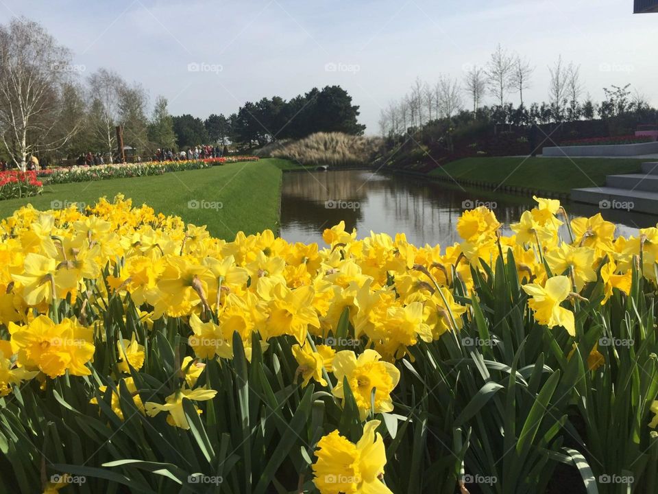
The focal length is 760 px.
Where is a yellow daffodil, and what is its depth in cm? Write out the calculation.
Position in the image: (53, 346)
Opposite edges: (11, 338), (93, 353)
Span in pixels = sqrt((93 - 11)**2 + (353 - 338)**2) = 83 px
True span ~ 10.0 cm
Distance = focal length * true span / span in pixels = 760 * 10.0 / 83 = 91.6 cm
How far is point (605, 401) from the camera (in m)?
0.922
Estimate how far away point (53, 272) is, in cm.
93.2
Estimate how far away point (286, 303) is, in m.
0.915
